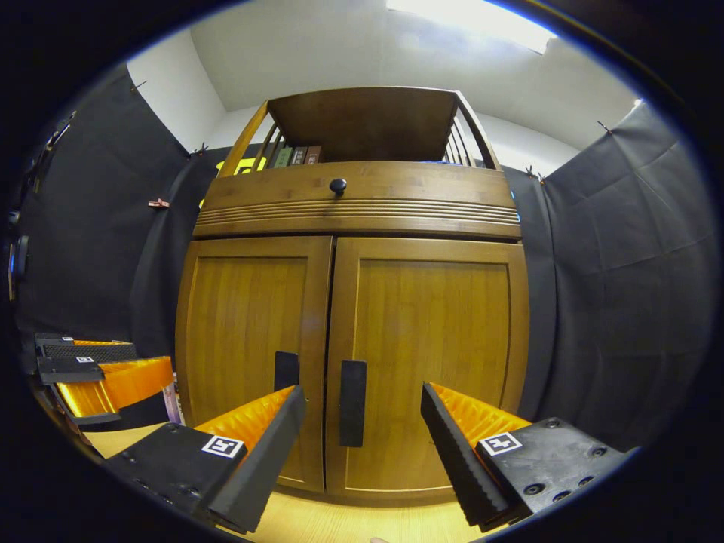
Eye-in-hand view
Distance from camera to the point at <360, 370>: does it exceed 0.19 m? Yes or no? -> Yes.
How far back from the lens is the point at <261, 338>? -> 0.300 m.
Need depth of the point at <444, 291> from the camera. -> 0.295 m.
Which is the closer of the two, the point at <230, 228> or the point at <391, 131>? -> The point at <230, 228>.
